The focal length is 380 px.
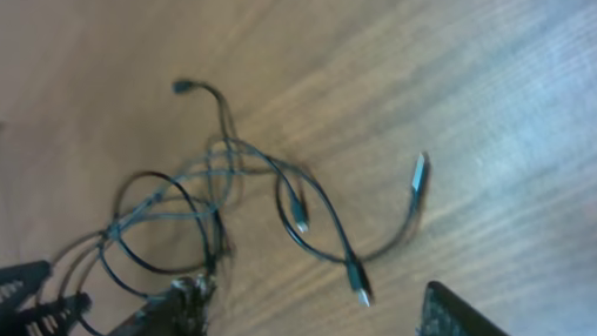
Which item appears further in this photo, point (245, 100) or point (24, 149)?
point (24, 149)

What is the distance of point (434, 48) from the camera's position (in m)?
0.292

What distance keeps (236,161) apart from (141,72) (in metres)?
0.233

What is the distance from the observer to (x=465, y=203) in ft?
0.929

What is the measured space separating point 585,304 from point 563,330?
0.078 feet

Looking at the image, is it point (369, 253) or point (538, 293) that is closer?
point (538, 293)

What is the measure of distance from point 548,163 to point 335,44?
7.94 inches

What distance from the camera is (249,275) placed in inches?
17.00

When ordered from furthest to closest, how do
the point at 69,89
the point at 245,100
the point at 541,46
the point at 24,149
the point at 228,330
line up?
the point at 24,149
the point at 69,89
the point at 228,330
the point at 245,100
the point at 541,46

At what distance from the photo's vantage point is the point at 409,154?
1.014 feet

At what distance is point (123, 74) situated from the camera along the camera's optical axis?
584 mm

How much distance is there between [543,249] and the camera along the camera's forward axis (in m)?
0.252

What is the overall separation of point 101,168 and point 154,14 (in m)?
0.270

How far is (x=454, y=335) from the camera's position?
72mm

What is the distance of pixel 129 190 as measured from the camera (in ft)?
1.924

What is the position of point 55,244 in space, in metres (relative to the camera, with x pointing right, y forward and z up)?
(-0.473, 0.768, -0.150)

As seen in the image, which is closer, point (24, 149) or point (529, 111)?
point (529, 111)

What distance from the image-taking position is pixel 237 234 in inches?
17.38

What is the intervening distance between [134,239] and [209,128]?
0.237 metres

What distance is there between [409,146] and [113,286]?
21.43 inches

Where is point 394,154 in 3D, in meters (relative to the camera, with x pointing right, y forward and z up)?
(0.081, 0.317, 0.011)

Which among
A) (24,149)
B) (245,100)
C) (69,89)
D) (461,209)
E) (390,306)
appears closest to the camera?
(461,209)

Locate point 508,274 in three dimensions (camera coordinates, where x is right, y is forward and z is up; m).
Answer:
(0.151, 0.267, -0.076)
